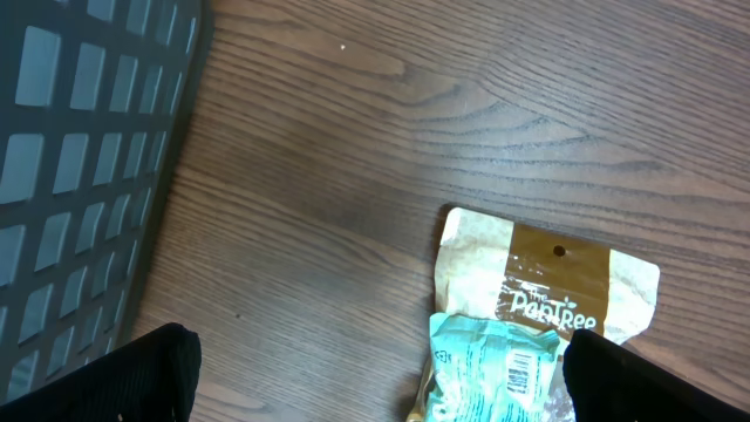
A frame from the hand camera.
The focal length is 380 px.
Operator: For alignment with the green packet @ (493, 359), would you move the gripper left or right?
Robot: right
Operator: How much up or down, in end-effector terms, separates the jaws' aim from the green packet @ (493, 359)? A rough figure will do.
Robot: down: 4 inches
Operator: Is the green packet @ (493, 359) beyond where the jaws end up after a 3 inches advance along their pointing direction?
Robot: yes
